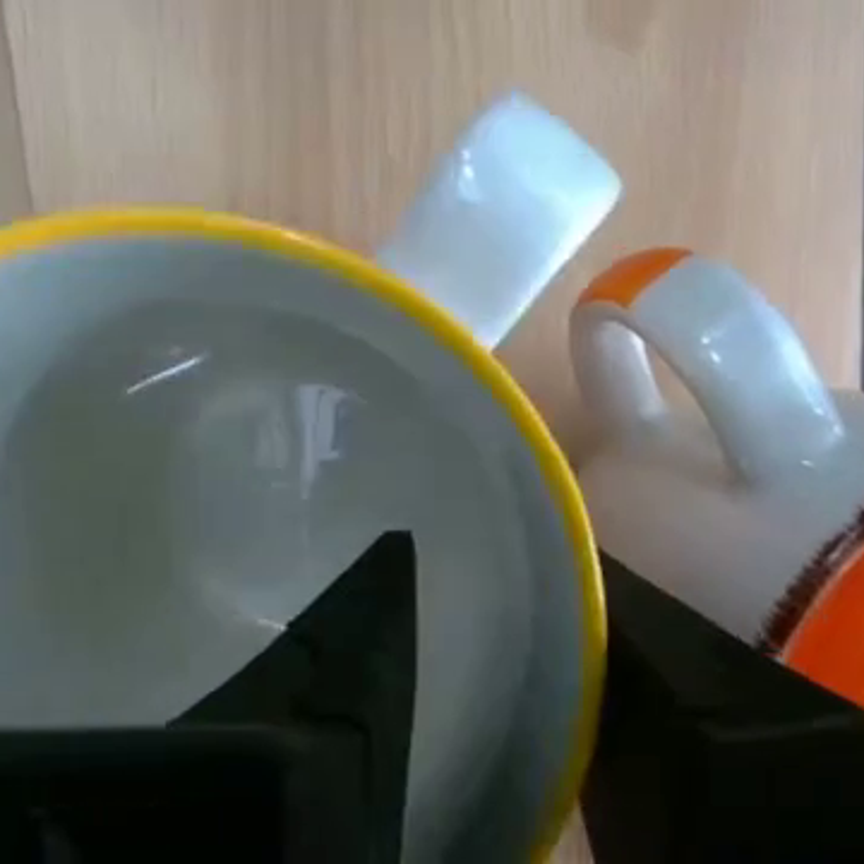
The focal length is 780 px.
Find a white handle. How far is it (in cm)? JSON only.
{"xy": [670, 298], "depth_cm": 10.3}
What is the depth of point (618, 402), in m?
0.149
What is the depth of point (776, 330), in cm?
9.9
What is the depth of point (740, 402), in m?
0.100
